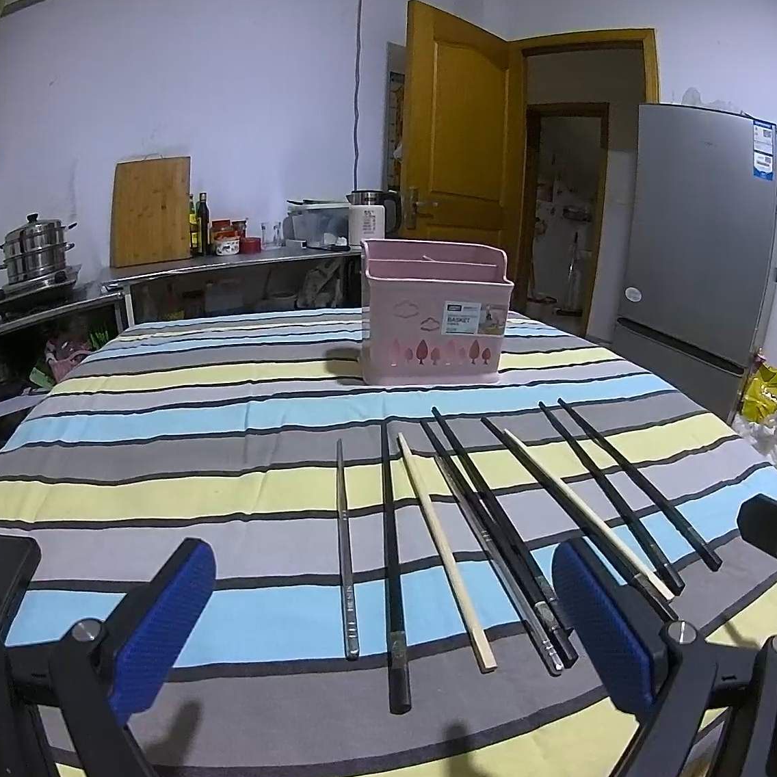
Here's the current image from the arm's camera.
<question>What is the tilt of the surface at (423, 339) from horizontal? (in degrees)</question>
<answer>89</answer>
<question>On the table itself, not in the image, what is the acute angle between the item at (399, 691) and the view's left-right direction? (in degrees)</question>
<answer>88</answer>
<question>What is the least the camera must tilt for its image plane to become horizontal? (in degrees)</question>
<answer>65</answer>
